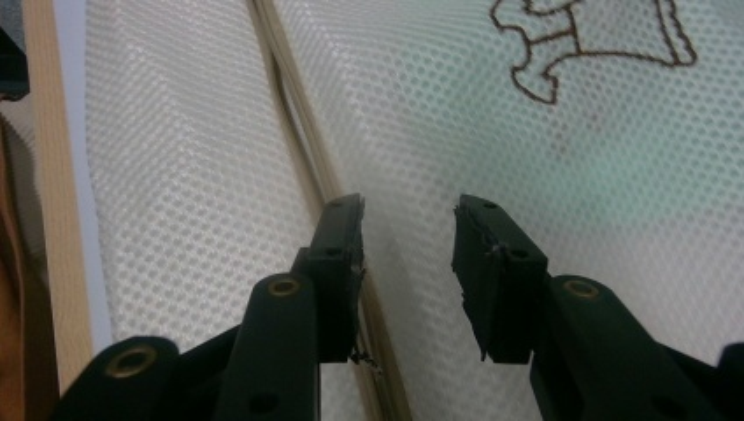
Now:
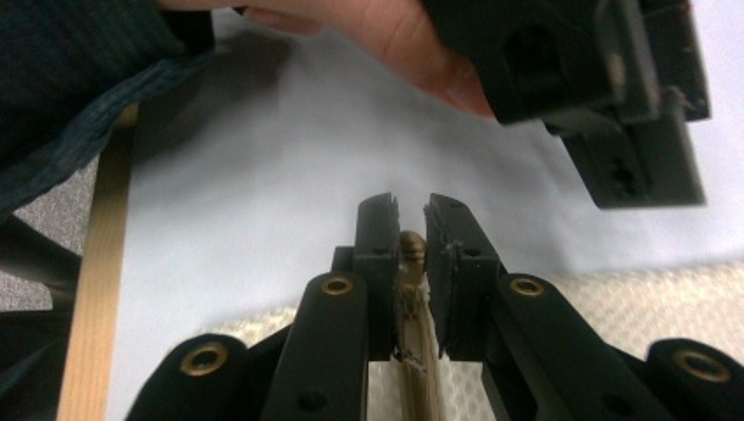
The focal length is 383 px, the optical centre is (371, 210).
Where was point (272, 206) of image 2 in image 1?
out of view
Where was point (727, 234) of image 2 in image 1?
out of view
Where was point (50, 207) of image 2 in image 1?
out of view
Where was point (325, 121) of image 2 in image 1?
out of view
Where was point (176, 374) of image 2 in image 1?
on the gripper
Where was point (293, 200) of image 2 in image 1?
out of view
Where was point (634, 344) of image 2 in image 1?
out of view
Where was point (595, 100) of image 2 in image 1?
out of view
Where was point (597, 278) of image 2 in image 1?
out of view
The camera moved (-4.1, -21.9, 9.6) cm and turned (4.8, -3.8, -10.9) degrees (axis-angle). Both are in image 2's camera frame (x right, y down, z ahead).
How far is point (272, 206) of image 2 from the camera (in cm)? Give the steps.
In image 1: out of view, so can't triangulate
Depth by eye: about 14.0 cm
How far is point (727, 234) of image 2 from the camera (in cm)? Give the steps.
In image 1: out of view, so can't triangulate
Depth by eye: about 13.7 cm
